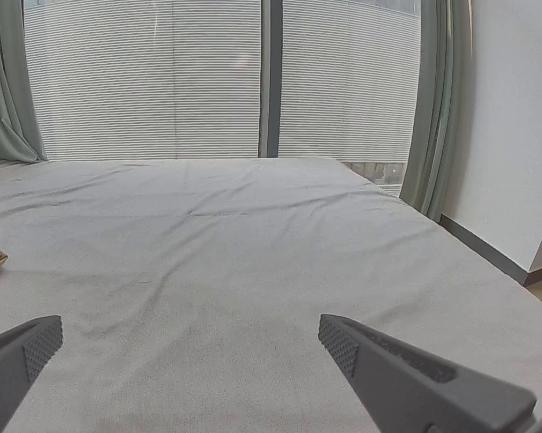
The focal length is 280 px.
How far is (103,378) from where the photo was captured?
310 mm

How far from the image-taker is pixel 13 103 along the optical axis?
0.934 m

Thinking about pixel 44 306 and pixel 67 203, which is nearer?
pixel 44 306

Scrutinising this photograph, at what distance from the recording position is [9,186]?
788 millimetres

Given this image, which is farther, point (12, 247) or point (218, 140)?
point (218, 140)

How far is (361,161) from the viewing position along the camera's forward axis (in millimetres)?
1718

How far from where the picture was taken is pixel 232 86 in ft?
4.673

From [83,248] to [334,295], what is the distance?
1.837 ft

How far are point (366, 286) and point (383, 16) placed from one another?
1.598 meters

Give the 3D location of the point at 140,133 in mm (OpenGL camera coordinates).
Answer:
(-708, 460, -1373)

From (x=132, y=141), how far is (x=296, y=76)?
98.0cm

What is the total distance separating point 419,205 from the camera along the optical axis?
5.777 ft

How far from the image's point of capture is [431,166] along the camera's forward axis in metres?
1.664

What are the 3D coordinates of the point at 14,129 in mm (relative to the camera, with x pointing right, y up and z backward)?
(-1298, 426, -980)

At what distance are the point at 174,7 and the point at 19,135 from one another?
43.29 inches

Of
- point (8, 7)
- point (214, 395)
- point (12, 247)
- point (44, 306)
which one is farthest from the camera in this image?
point (8, 7)

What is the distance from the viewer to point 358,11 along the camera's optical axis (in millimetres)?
1349

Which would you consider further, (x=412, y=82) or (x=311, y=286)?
(x=412, y=82)

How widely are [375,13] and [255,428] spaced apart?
6.176 feet

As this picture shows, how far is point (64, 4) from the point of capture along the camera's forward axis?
3.093ft

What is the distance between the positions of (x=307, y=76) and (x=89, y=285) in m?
1.428

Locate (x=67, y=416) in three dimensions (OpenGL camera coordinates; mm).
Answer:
(-228, -263, -246)

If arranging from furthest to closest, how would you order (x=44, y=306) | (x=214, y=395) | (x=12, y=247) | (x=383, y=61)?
1. (x=383, y=61)
2. (x=12, y=247)
3. (x=44, y=306)
4. (x=214, y=395)
